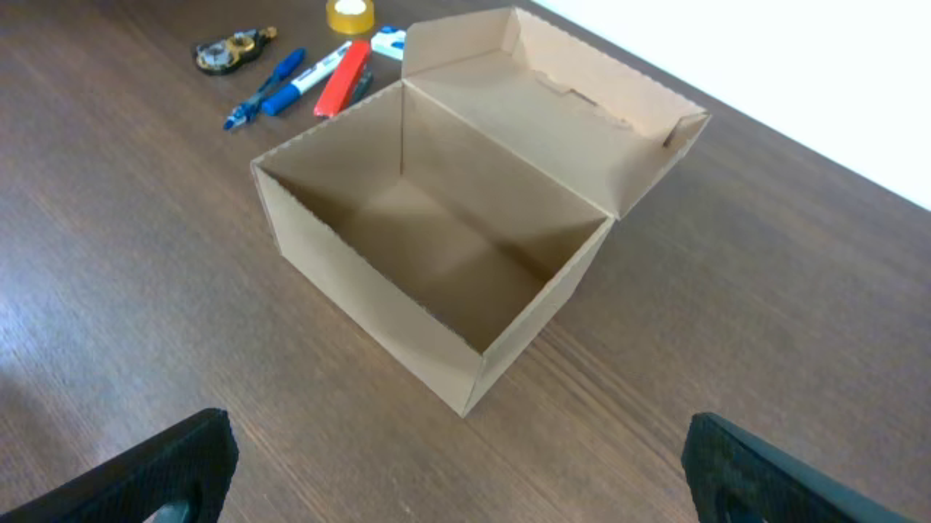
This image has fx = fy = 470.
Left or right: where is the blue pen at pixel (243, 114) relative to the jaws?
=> left
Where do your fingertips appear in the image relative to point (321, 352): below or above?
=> below
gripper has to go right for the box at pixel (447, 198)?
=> no
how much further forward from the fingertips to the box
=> 0.323 metres
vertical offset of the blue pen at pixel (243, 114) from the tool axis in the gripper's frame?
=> 0.012 metres up
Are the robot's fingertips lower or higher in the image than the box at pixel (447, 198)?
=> lower
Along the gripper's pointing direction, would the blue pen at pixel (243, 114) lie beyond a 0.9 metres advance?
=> no
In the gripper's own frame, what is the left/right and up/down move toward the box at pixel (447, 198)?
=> 0.014 metres left, then 0.050 metres down
